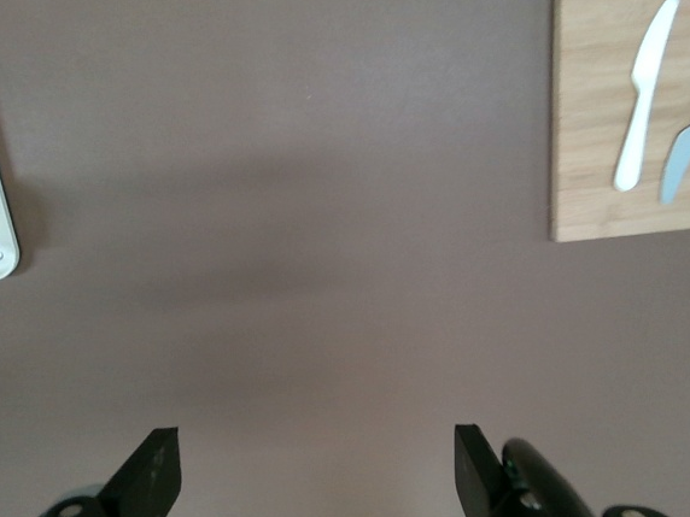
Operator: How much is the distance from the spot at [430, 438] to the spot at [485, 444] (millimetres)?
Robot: Straight line: 466 millimetres.
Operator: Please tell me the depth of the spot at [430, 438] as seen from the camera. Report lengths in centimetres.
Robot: Close to 56.4 centimetres.
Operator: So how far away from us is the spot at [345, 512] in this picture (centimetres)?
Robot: 59.5 centimetres or so.
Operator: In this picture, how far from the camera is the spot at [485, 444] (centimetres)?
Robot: I'd say 13.3 centimetres.
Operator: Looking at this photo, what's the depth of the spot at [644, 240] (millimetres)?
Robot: Roughly 496 millimetres from the viewpoint.
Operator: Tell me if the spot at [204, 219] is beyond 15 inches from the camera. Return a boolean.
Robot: True
